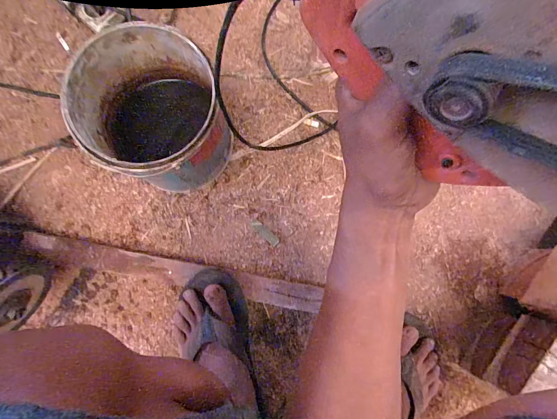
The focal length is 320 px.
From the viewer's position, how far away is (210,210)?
0.56m

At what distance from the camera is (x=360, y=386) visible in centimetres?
22.8

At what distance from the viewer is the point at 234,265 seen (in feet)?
1.83

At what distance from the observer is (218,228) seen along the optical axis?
0.57 metres

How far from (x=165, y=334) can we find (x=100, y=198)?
25.9cm

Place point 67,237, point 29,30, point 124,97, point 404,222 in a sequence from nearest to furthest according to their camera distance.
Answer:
point 404,222
point 124,97
point 67,237
point 29,30

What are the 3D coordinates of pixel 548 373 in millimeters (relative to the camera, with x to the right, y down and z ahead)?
(367, 223, 437)

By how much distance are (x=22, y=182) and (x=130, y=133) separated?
0.817 feet

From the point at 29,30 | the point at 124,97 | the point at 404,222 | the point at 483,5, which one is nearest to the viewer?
the point at 483,5

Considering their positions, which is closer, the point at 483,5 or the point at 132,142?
the point at 483,5

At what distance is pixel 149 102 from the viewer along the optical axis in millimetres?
507

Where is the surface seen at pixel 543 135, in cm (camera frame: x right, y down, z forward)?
(9.1, -2.5, 11.0)

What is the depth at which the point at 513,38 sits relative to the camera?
9.2 cm

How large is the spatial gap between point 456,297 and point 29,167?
2.657 ft

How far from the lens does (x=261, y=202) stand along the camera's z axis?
56.7cm

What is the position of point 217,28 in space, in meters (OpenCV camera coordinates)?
(-0.118, -0.345, 0.616)

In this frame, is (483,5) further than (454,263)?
No

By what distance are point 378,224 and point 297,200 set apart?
0.36 m

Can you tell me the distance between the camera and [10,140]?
58.8cm

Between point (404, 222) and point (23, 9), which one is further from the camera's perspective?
point (23, 9)

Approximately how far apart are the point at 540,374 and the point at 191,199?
57.5cm

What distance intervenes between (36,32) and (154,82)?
33.7cm

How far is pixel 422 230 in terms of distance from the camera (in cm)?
58.9
